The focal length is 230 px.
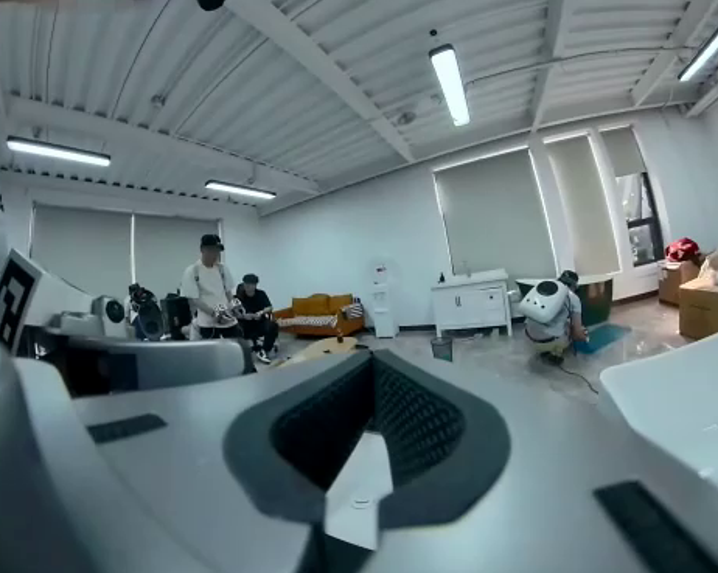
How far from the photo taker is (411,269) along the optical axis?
379.3 centimetres

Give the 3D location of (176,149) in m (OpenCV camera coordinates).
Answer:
(-2.183, -1.467, 2.039)

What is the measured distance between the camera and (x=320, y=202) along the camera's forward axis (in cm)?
442.5

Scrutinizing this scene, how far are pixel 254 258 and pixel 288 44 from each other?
467.0cm

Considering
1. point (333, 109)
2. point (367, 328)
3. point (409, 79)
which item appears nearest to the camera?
point (409, 79)

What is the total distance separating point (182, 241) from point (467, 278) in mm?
5197

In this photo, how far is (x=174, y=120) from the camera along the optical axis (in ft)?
5.451

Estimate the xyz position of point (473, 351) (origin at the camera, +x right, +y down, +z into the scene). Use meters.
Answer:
(1.309, 0.802, 2.574)

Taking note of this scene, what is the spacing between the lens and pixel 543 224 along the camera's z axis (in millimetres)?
2777

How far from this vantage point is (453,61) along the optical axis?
3.674 ft

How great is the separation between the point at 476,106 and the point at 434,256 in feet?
7.501

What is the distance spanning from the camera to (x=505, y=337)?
2685 mm

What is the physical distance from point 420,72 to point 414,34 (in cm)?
47.0

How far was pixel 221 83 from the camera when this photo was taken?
1.374 metres

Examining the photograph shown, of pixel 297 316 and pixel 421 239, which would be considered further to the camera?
pixel 297 316

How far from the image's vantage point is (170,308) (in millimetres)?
3412

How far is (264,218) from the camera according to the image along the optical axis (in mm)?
5222

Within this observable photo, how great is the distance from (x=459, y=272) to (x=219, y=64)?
3869mm

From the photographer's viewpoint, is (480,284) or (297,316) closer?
(480,284)

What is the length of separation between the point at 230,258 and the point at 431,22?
5.233 m

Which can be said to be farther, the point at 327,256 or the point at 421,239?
the point at 327,256

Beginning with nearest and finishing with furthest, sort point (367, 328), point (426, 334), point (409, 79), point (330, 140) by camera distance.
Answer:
point (409, 79), point (330, 140), point (426, 334), point (367, 328)

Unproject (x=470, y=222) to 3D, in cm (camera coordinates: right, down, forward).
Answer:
(172.6, -94.3, 327.1)
